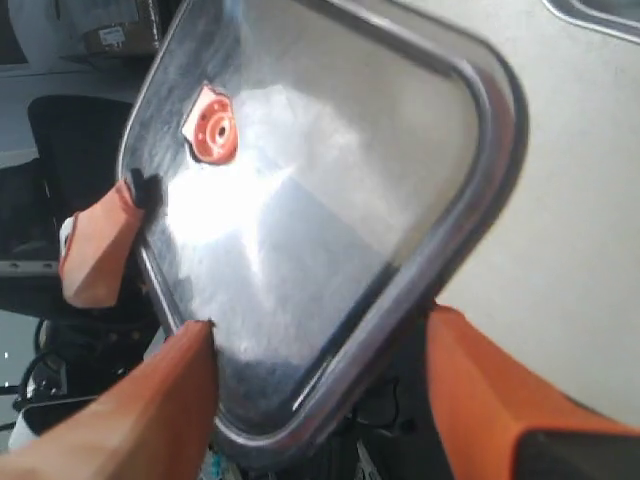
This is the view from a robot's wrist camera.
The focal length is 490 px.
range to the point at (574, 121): 305 mm.
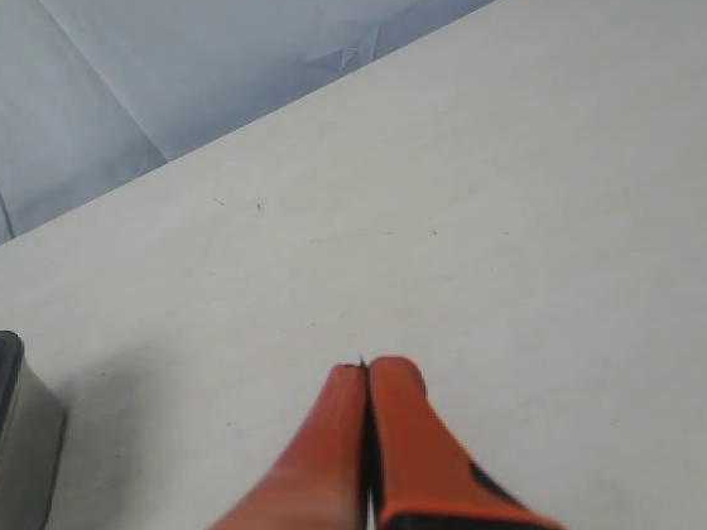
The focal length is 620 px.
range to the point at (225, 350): 398 mm.
